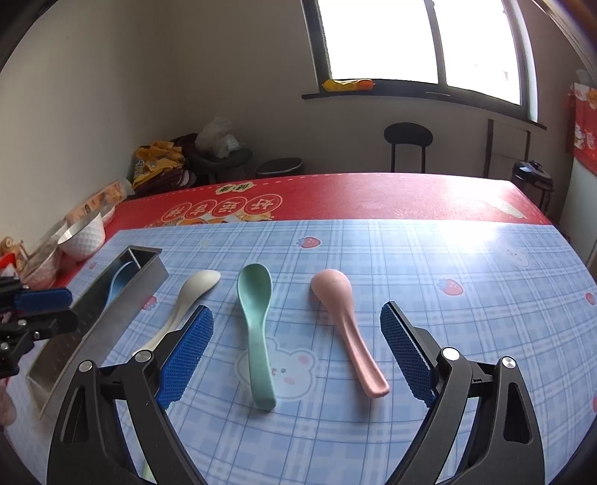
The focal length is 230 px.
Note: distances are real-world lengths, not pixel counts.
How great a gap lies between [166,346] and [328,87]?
47.38 inches

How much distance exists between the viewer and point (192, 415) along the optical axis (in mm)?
134

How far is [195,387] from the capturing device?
155 millimetres

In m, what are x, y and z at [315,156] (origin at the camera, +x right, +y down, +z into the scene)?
(0.110, -0.482, 1.142)

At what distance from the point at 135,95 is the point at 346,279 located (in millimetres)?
1302

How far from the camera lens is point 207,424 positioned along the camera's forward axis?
0.420ft

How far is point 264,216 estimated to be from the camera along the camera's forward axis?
37.8 centimetres

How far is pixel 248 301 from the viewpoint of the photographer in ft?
0.710

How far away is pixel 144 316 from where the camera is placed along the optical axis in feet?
0.746

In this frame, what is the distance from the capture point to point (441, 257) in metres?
0.233

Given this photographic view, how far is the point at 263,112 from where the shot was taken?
1.052 m

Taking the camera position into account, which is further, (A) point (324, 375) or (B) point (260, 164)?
(B) point (260, 164)

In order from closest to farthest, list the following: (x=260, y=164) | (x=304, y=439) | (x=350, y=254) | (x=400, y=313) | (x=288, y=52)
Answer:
(x=400, y=313)
(x=304, y=439)
(x=350, y=254)
(x=288, y=52)
(x=260, y=164)

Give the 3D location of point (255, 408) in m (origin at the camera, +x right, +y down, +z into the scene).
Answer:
(-0.029, 0.119, 0.139)

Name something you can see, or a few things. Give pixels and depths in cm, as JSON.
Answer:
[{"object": "pink spoon", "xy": [349, 328], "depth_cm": 17.8}, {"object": "green spoon", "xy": [256, 328], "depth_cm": 18.0}]

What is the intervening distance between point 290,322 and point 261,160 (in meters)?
1.164

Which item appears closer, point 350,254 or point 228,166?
point 350,254

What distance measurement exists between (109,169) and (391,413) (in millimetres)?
1174
